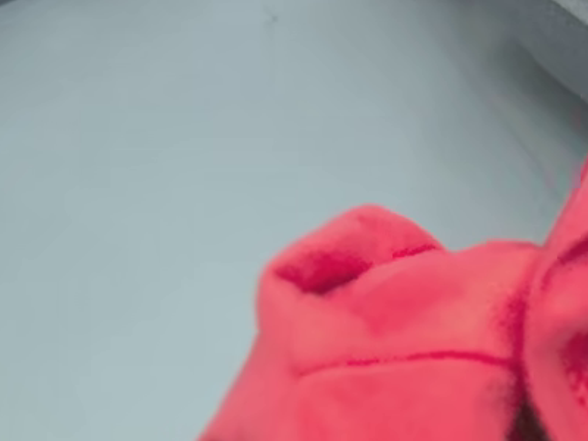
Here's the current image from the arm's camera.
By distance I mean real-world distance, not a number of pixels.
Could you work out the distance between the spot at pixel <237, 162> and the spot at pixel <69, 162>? Around 10.2 cm, point to point.
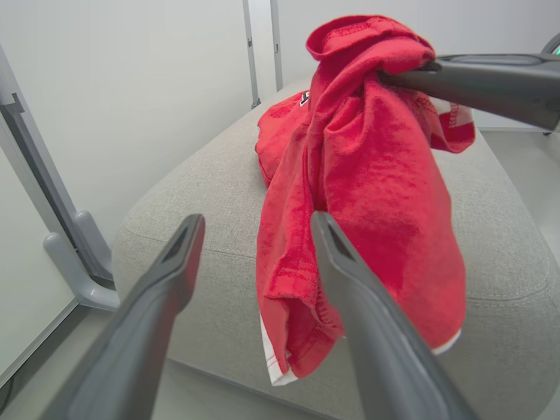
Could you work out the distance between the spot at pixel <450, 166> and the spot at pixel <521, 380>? Around 24.6 cm, point to point.
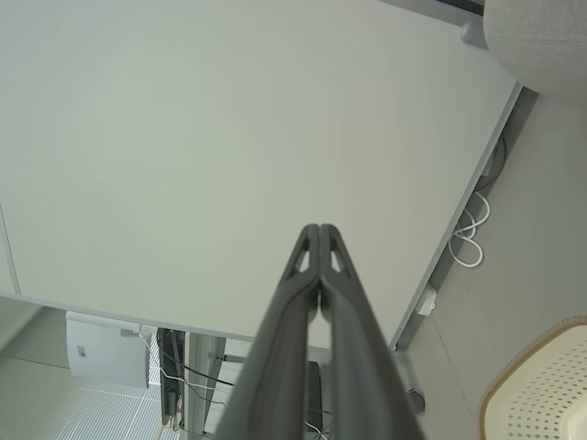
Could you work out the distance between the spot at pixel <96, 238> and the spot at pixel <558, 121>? Around 114.1 cm, point to point.
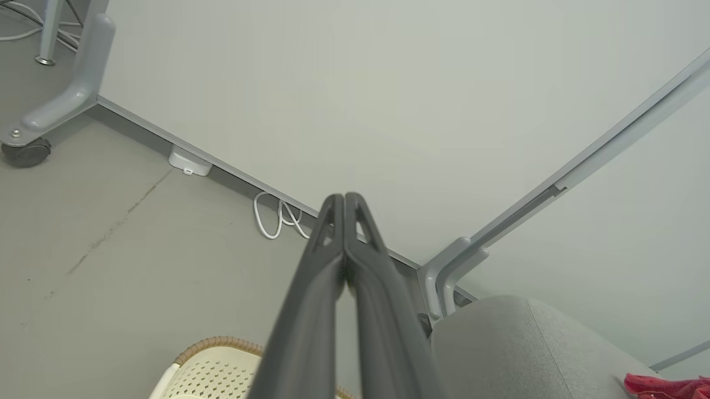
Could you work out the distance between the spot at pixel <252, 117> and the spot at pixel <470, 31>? Around 46.4 cm, point to point.
